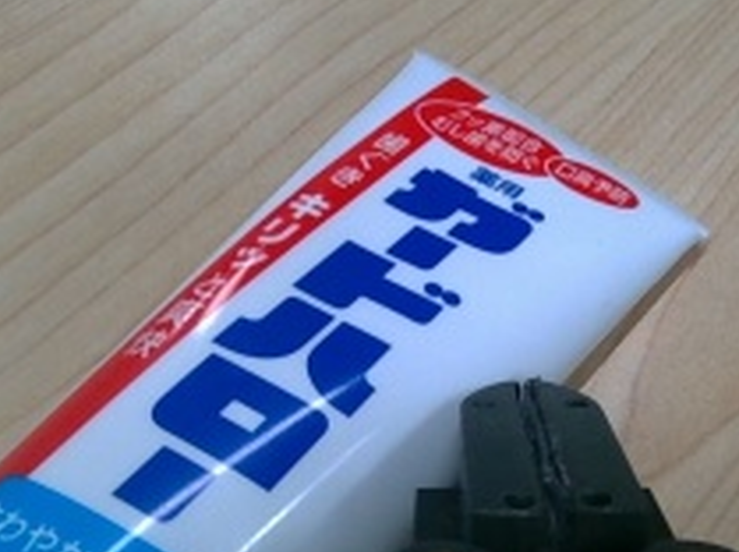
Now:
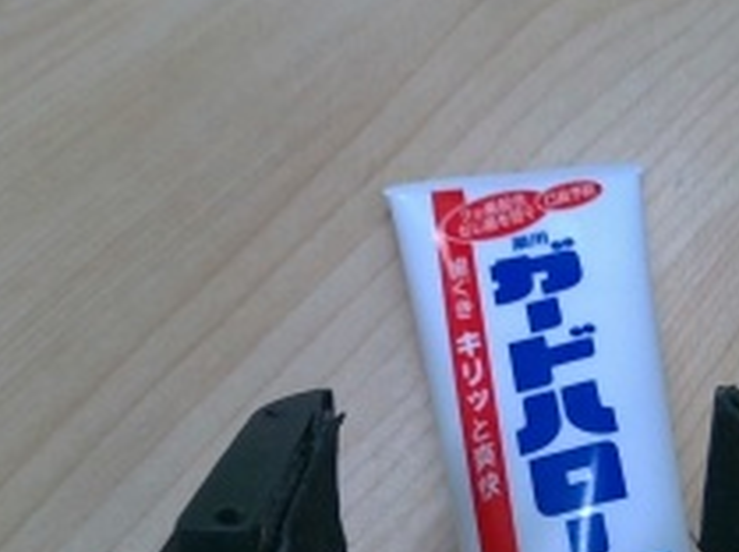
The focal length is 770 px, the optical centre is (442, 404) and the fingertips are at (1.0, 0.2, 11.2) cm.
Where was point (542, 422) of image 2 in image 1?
[278, 334]
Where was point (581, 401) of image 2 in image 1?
[348, 352]
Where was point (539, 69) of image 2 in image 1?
out of view
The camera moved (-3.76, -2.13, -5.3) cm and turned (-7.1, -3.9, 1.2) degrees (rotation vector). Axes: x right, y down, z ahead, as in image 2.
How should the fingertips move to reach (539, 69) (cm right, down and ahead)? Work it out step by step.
Same point in image 1: out of view, so can't triangulate
Estimated depth ≈ 19.9 cm
Right of the camera = (x - centre x) * depth / focal length = (539 - 442) * 19.9 / 770 = 2.5 cm
Down from the camera = (y - centre y) * depth / focal length = (69 - 404) * 19.9 / 770 = -8.7 cm
Offset = (right, down, depth) - fingertips = (2.5, -8.7, 19.9) - (1.0, 0.2, 11.2) = (1.5, -8.9, 8.7) cm
Between the fingers? no
